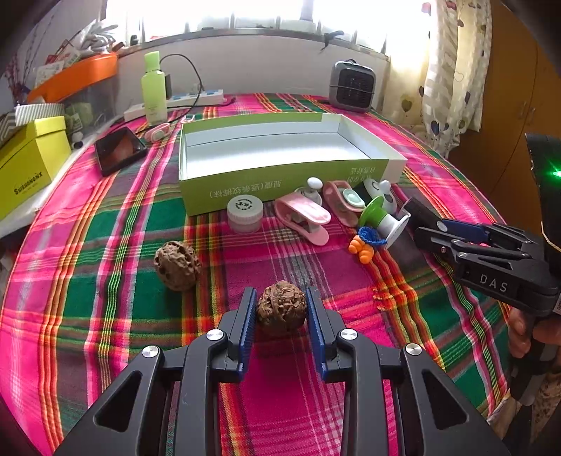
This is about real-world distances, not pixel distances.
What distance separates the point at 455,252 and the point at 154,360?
182mm

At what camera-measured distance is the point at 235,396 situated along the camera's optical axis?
0.289 ft

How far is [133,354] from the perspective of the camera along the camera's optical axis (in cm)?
9.3

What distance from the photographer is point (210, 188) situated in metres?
0.156

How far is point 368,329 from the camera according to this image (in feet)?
0.386

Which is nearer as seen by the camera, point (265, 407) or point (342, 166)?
point (265, 407)

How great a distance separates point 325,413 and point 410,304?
0.305ft

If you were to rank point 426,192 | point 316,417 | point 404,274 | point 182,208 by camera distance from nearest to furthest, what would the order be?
1. point 316,417
2. point 404,274
3. point 182,208
4. point 426,192

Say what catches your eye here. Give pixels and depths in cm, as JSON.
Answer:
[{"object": "dark phone", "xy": [119, 149], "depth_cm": 23.6}, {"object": "white jar", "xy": [244, 212], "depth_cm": 15.1}, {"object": "green bottle", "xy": [154, 88], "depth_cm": 27.7}, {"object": "empty green-and-white box", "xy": [281, 154], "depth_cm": 24.3}, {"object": "power strip", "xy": [209, 99], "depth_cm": 39.9}, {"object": "brown walnut", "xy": [281, 309], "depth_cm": 10.0}]

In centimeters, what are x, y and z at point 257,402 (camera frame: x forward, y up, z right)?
(8.7, -8.4, -1.2)

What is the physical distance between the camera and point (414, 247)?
16.8 centimetres

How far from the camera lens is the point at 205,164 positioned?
221mm

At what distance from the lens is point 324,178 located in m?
0.183

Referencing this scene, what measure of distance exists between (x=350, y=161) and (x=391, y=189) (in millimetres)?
80

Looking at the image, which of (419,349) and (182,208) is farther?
(182,208)

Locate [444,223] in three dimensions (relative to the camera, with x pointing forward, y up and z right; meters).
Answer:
(0.172, 0.015, 0.166)

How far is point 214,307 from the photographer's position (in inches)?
4.75
